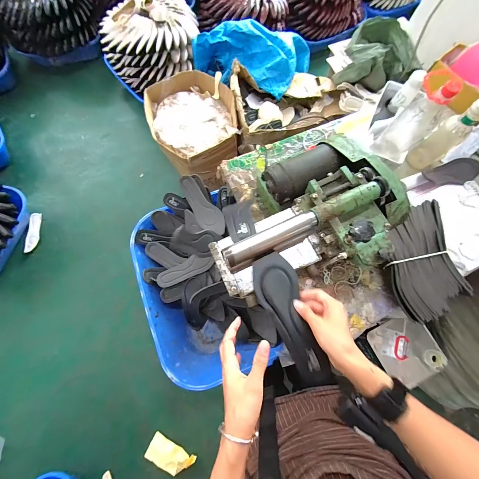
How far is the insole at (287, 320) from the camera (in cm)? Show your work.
Edges: (265, 256), (314, 386)
Physical size ≈ 24.4 cm
Size in pixels = √((314 - 265)² + (386 - 256)²) = 139 px
Focal length ≈ 250 px
Distance = focal length × physical size / size in pixels = 250 × 24.4 / 139 = 43.9 cm
